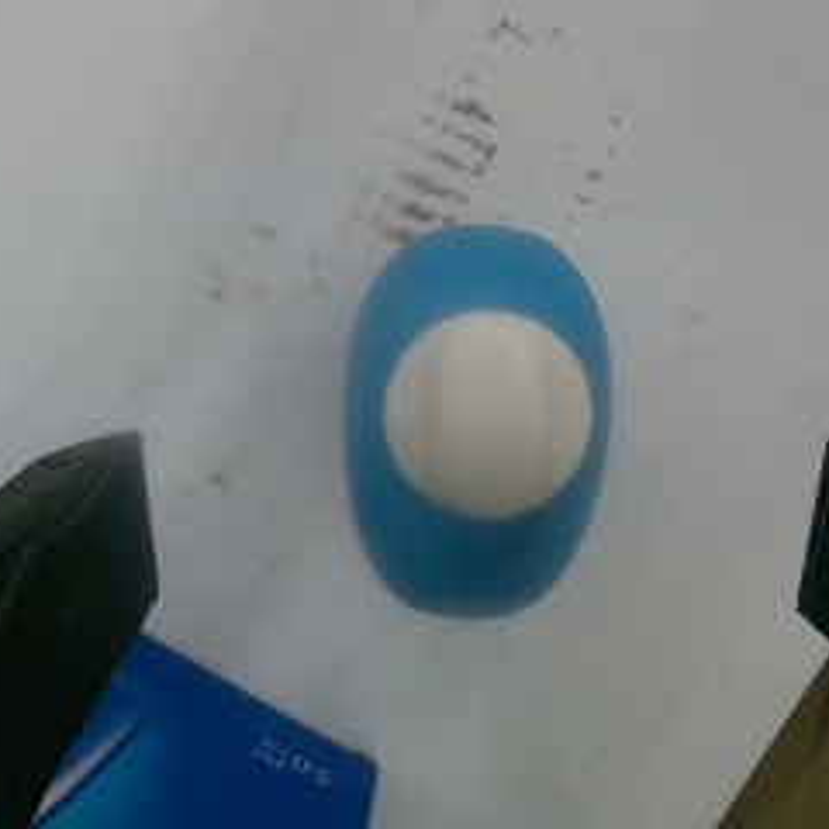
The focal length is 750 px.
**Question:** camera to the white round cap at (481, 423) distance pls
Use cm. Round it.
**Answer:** 11 cm

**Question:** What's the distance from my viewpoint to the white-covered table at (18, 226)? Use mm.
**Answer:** 306 mm

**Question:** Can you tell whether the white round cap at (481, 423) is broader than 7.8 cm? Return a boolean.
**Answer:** false

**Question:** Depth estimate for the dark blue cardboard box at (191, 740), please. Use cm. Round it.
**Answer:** 27 cm

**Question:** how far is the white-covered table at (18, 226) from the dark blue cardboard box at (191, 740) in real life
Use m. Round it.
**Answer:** 0.22 m

